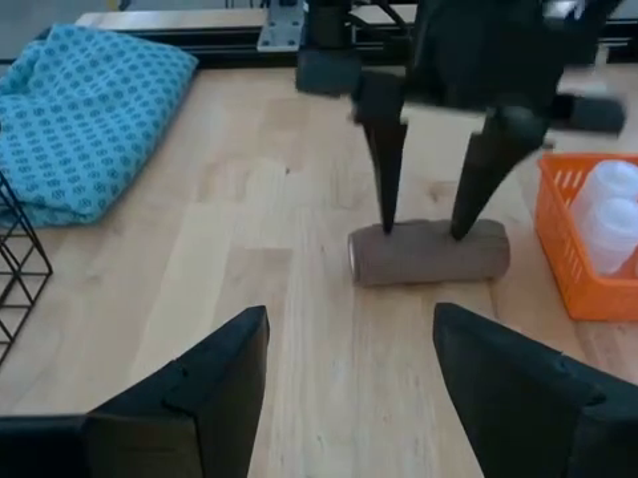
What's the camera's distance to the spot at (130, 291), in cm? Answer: 31.4cm
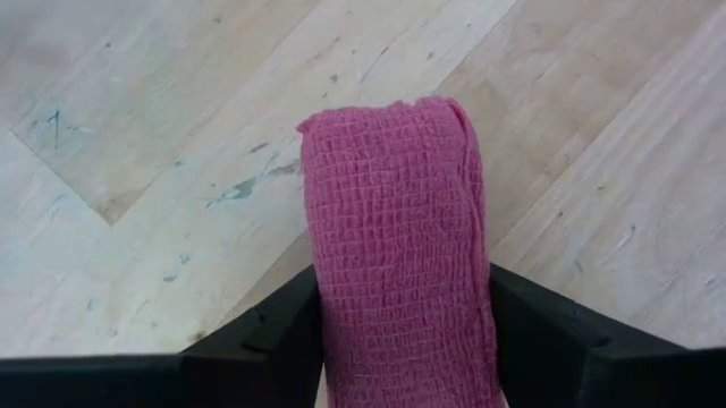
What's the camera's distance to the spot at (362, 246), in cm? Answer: 8.6cm
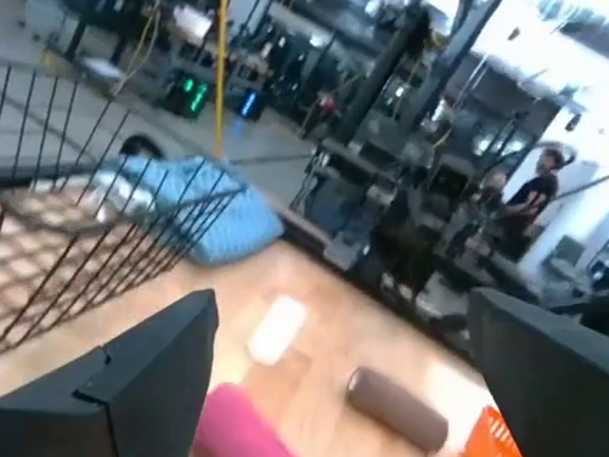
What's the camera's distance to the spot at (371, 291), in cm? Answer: 79.2cm
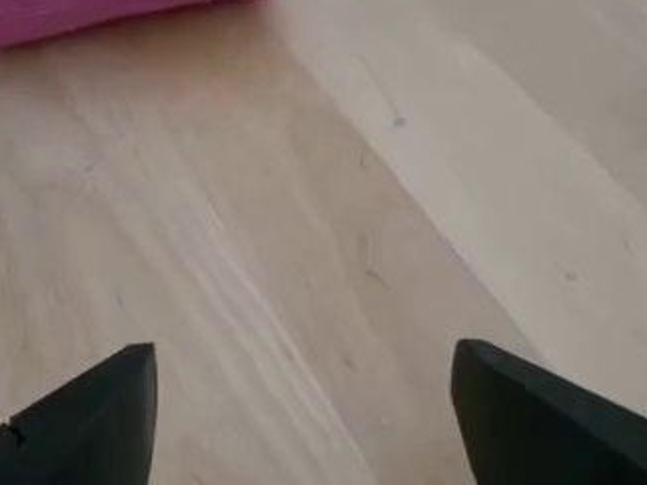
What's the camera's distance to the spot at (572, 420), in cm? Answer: 7.8cm
